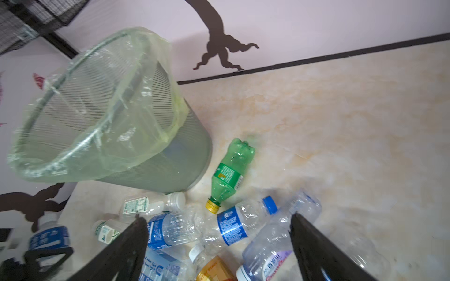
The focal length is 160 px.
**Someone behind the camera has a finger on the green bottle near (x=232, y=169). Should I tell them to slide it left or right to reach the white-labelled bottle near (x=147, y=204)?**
left

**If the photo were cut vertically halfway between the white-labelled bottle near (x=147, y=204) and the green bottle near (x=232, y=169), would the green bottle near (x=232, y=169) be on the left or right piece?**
right

